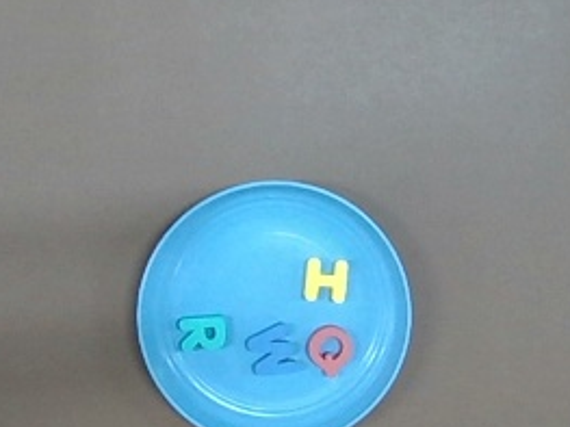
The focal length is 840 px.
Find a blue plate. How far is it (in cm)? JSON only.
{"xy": [274, 306], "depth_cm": 62.3}
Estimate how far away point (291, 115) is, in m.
0.61
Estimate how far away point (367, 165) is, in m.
0.62
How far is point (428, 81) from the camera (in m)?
0.61
